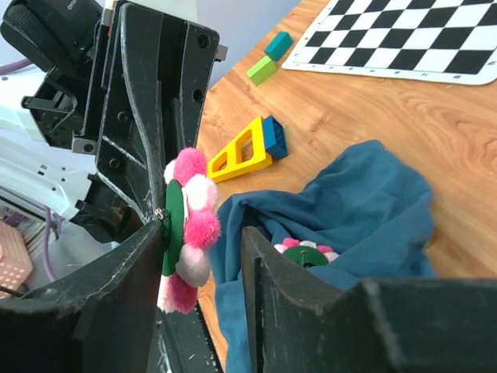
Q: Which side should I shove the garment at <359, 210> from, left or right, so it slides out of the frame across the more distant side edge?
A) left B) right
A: B
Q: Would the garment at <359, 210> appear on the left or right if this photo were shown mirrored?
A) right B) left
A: B
